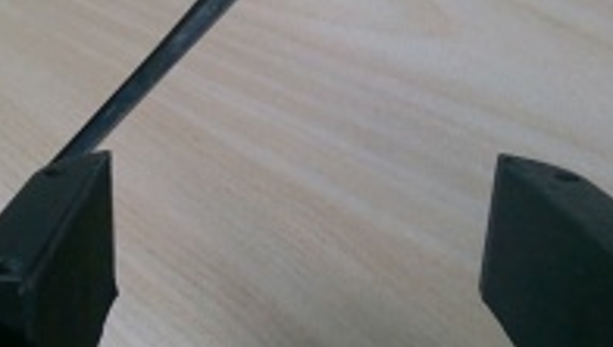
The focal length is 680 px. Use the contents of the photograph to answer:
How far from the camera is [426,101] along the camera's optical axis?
15.4cm

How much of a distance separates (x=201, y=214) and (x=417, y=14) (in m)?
0.070

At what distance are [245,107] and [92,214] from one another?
81mm

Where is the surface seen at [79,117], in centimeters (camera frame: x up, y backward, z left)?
(1.5, -17.3, 6.0)

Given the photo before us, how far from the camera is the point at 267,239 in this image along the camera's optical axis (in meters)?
0.147

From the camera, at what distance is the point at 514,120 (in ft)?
0.485

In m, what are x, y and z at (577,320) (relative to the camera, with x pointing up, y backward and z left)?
(-0.017, -0.082, -0.031)

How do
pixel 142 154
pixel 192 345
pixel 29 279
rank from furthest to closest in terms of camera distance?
pixel 142 154 → pixel 192 345 → pixel 29 279

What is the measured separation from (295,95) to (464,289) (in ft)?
0.193

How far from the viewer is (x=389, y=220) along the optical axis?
0.144 metres

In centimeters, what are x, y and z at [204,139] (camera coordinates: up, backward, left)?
(0.8, -16.2, 2.5)

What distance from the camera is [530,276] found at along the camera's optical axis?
9.1 centimetres

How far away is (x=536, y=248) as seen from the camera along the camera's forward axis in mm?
89

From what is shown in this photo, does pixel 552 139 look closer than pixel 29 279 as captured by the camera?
No

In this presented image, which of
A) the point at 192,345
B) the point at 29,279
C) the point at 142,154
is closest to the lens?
the point at 29,279

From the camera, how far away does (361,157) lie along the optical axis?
0.496 ft

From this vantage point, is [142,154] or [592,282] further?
[142,154]

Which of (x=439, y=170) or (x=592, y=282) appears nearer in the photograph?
(x=592, y=282)

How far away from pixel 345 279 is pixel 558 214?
0.062 meters

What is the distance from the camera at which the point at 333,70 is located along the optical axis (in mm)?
163

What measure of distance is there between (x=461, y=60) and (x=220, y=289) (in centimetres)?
7.4

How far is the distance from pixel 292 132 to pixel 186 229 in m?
0.033

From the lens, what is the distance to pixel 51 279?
7.1 centimetres
